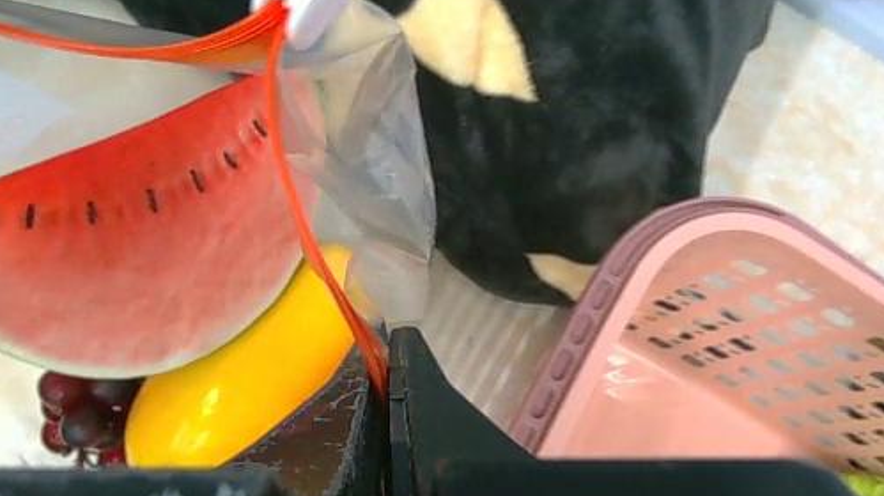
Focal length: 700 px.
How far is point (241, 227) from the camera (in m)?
0.245
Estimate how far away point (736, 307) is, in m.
0.325
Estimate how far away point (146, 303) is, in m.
0.219
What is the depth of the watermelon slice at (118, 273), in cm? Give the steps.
True size ~ 7.3 cm
Endpoints: (71, 152), (157, 371)
Apparent size = sqrt((157 - 71)**2 + (371 - 152)**2) = 235 px
Depth = focal length * true size / apparent size = 700 * 7.3 / 235 = 21.7 cm
